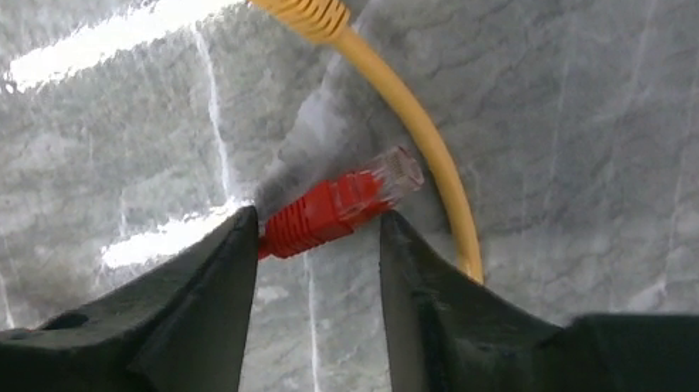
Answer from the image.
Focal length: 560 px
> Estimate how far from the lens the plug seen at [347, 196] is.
13.3 cm
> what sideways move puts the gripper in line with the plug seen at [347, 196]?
right: 0.8 cm
